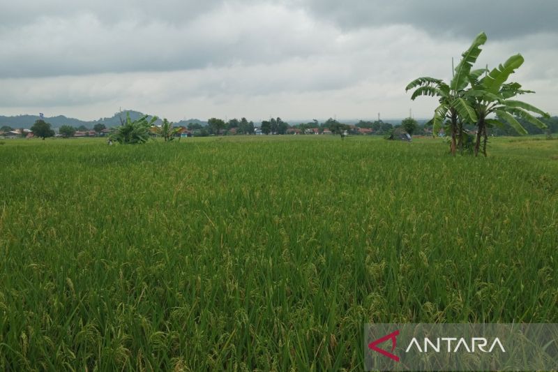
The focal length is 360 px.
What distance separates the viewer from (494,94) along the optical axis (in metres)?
12.5

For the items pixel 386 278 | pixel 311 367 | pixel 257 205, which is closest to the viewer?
pixel 311 367

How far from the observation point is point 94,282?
95.8 inches

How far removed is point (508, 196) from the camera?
5.84 metres

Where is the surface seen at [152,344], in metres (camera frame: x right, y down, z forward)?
(-0.62, 0.78, 1.78)

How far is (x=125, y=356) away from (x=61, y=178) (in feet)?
23.6

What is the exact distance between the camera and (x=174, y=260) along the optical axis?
2.71m

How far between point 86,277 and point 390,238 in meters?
2.51

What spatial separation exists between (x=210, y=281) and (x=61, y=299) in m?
0.91

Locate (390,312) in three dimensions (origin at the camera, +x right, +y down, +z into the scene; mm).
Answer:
(645, 727, 2074)

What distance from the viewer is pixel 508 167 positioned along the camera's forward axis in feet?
32.2

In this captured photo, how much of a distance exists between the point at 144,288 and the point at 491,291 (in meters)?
2.29

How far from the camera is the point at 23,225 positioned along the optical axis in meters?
3.99

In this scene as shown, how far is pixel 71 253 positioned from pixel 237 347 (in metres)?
1.78

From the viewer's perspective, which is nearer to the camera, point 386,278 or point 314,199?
point 386,278

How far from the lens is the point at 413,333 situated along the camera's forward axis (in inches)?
72.7

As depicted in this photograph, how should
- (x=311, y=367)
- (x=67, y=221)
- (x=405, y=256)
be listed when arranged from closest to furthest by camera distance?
(x=311, y=367) → (x=405, y=256) → (x=67, y=221)

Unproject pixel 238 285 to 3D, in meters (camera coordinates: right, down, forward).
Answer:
(-0.26, 0.64, 2.31)

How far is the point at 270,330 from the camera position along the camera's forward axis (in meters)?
1.92

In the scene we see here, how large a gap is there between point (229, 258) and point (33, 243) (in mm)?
1996

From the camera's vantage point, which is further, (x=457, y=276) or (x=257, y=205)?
(x=257, y=205)

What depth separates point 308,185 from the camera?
6.76m
